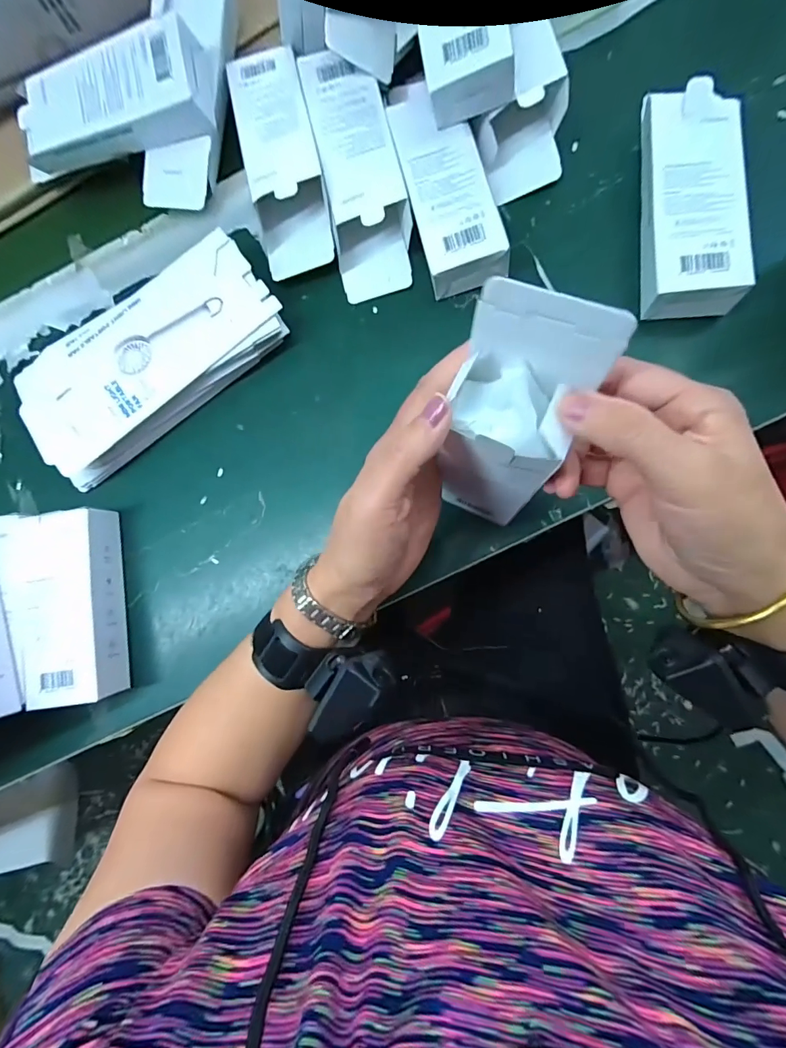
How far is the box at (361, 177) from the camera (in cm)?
38.5
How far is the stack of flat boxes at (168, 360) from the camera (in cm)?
39.3
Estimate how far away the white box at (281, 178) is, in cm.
39.3
